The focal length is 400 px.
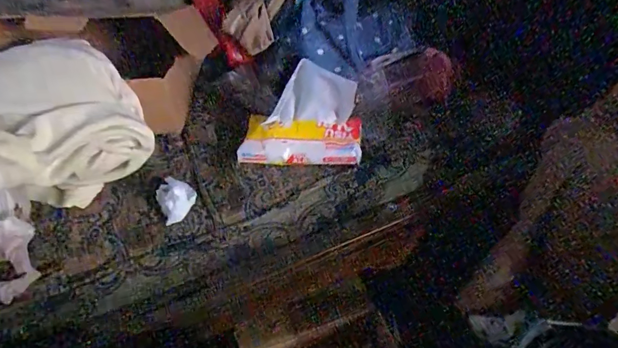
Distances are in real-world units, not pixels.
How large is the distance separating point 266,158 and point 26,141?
0.954 feet

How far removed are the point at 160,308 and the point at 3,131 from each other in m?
0.28

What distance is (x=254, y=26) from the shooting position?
763 mm

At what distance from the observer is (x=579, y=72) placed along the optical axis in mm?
525

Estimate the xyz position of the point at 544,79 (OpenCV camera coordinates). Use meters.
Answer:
(0.329, -0.131, 0.556)

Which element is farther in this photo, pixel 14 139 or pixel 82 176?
pixel 82 176

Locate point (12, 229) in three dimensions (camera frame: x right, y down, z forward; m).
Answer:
(-0.329, 0.062, 0.442)

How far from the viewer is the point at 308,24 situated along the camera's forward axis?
0.68 meters

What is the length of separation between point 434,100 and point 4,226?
0.58 metres

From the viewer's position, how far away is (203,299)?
0.52 metres

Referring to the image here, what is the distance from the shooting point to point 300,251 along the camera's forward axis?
554 millimetres

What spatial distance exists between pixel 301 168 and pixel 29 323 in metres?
0.37

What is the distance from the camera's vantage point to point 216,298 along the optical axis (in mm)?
527

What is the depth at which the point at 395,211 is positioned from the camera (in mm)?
576

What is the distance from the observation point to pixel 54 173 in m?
0.49

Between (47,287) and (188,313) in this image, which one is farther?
(188,313)

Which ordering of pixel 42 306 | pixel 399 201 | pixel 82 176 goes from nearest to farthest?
pixel 42 306 < pixel 82 176 < pixel 399 201

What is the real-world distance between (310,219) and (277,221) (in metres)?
0.05

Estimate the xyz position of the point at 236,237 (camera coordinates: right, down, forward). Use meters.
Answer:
(-0.096, 0.084, 0.524)

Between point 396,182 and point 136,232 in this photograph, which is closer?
point 136,232

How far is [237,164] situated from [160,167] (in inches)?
4.60

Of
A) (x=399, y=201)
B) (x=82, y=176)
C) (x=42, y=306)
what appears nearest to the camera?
(x=42, y=306)

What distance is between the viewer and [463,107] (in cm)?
60.3
